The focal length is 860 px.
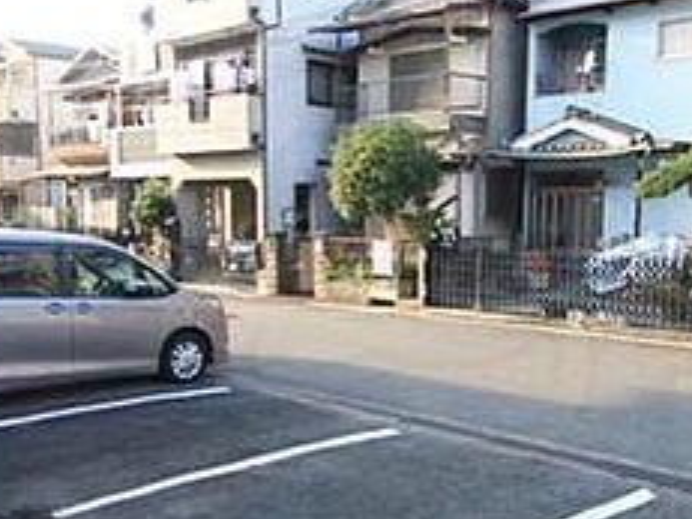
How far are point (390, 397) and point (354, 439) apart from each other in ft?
5.69

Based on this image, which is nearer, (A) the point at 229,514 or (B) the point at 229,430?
(A) the point at 229,514

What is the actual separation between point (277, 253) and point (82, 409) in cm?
1105

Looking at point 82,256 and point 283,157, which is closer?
point 82,256

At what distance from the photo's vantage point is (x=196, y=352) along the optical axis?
893cm

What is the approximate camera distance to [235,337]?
1246 cm

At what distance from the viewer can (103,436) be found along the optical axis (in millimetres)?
6757

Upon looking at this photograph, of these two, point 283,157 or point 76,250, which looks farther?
point 283,157

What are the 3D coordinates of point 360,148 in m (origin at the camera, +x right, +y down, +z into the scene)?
(0.28, -2.01, 15.64)

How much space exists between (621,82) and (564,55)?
1.80 m

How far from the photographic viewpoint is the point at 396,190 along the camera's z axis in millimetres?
15538

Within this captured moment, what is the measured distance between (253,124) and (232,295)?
4768 millimetres

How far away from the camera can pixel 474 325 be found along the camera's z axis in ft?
45.1

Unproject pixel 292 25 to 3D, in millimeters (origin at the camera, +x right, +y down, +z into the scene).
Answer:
(-1322, -5795, 21431)

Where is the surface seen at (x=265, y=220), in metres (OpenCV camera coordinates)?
(-1.98, -0.96, 21.32)

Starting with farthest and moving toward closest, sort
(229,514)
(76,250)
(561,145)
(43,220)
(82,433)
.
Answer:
(43,220) → (561,145) → (76,250) → (82,433) → (229,514)

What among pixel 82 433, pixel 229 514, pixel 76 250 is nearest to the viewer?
pixel 229 514

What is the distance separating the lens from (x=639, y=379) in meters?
9.38

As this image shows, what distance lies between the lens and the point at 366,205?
621 inches

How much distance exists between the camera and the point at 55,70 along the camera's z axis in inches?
1308

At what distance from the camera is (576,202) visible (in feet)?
61.5

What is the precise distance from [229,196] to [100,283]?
1606 centimetres

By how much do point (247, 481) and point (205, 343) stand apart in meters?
3.48
